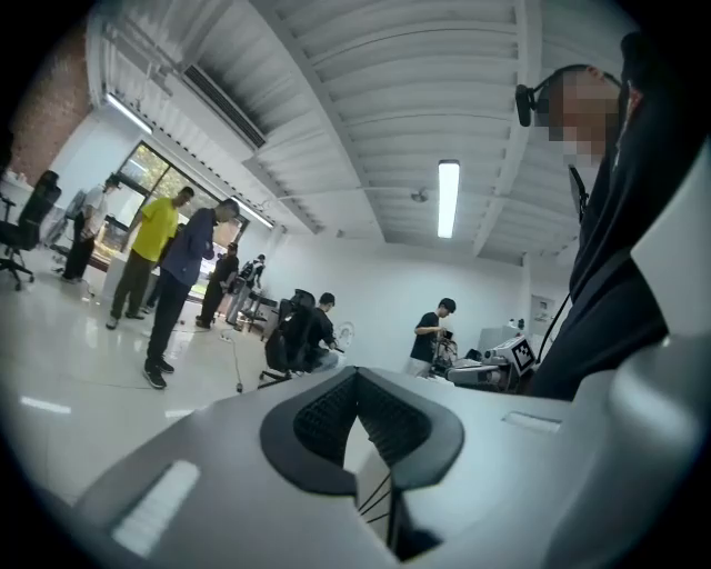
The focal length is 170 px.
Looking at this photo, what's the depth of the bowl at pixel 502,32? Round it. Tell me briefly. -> This photo doesn't show any bowl.
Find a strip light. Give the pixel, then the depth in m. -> 448,197, 1.4 m
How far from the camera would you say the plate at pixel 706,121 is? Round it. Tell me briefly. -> No plate in view, so I can't say.
